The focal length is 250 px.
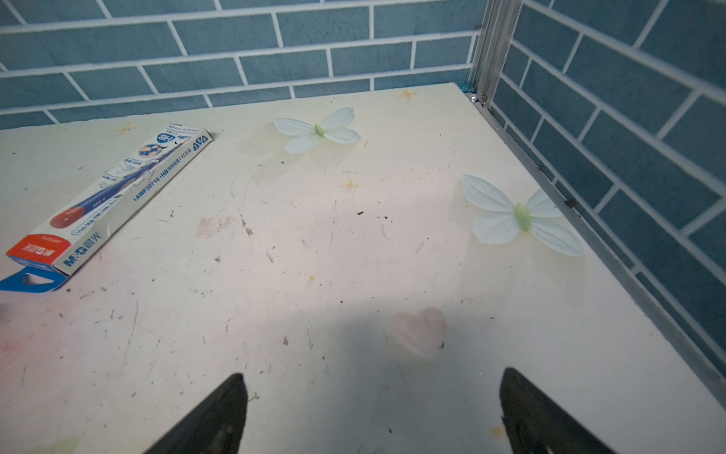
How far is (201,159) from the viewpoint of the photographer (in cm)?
29.2

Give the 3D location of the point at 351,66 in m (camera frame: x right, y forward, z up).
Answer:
(-0.019, 0.379, 0.231)

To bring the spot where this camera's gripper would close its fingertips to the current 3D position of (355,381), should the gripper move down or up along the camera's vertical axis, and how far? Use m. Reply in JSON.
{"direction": "down", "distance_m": 0.032}

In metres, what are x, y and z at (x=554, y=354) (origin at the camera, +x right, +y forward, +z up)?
(0.120, 0.161, -0.072)

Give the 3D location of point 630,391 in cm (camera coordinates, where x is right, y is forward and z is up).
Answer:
(15.6, 14.8, -8.6)

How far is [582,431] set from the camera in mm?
66

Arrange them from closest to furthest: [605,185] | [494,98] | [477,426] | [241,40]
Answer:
1. [477,426]
2. [605,185]
3. [241,40]
4. [494,98]

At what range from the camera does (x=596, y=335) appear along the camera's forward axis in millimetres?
168

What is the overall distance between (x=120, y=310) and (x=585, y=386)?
309 millimetres

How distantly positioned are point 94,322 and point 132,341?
0.036 meters

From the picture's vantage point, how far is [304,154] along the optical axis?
0.967 ft

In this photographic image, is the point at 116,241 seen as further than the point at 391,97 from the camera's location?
No

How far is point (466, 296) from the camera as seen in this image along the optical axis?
185 millimetres

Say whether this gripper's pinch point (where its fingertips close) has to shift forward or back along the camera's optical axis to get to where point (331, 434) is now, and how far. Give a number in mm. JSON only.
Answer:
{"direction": "forward", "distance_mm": 43}

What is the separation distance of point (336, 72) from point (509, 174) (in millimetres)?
281

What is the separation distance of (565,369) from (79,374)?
0.299 meters

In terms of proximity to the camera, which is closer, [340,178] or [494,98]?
[340,178]

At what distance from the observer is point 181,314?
17.9 centimetres

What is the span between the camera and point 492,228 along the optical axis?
22.4cm

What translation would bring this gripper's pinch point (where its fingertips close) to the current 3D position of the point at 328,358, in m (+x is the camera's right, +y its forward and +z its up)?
(-0.028, 0.066, -0.023)

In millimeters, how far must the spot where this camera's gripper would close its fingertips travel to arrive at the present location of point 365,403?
65

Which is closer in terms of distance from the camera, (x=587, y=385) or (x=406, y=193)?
(x=587, y=385)

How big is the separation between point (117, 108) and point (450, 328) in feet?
1.697

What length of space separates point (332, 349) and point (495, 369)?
3.98 inches

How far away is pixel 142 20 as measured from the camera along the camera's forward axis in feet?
1.016

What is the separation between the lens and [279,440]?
0.447ft

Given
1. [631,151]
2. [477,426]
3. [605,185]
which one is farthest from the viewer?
[605,185]
